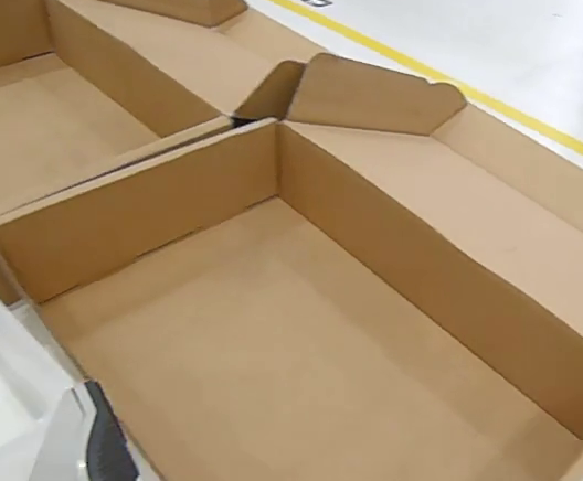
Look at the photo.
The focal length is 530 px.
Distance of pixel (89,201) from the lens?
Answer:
About 37 cm
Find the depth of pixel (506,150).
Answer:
About 53 cm
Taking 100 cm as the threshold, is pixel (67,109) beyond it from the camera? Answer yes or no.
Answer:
No
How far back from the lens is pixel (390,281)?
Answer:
About 39 cm
